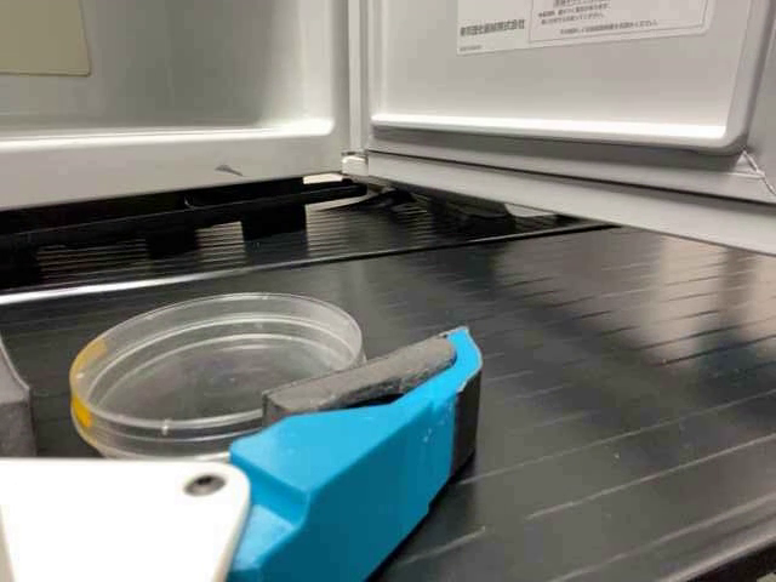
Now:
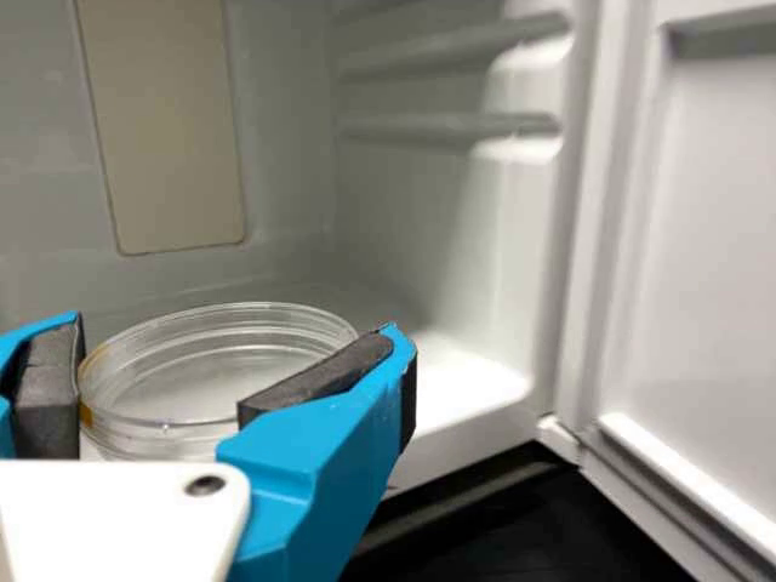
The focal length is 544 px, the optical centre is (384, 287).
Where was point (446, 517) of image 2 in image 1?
[279, 203]
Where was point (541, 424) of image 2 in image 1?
[344, 160]
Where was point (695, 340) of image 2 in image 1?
[412, 37]
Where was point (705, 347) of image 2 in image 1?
[417, 38]
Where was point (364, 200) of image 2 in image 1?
[199, 36]
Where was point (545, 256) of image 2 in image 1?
[331, 19]
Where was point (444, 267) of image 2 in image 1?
[268, 64]
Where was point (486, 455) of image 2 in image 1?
[305, 172]
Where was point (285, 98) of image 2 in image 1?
out of view
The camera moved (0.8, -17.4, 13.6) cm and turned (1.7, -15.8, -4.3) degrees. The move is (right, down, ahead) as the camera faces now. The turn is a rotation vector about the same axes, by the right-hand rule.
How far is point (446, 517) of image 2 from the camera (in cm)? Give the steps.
Match in image 1: (279, 203)
Lens distortion: small
Corrected for the turn = (279, 203) rotated by (-1.7, 15.8, 4.3) degrees = (436, 219)
Disparity in y = 219 - 517 = -298 px
Pixels from centre = 219 - 287 = -68 px
Depth = (focal length · move down - pixels from centre · move ahead) / disparity = (544 · (-17.4) - (-68) · 13.6) / (-298) = (-9465.6 - (-924.8)) / (-298) = -8540.8 / (-298) = 28.7 cm
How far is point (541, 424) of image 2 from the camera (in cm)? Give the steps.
Match in image 1: (344, 160)
Lens distortion: small
Corrected for the turn = (344, 160) rotated by (-1.7, 15.8, 4.3) degrees = (505, 178)
Disparity in y = 178 - 424 = -246 px
Pixels from centre = 178 - 287 = -109 px
Depth = (focal length · move down - pixels from centre · move ahead) / disparity = (544 · (-17.4) - (-109) · 13.6) / (-246) = (-9465.6 - (-1482.4)) / (-246) = -7983.2 / (-246) = 32.5 cm
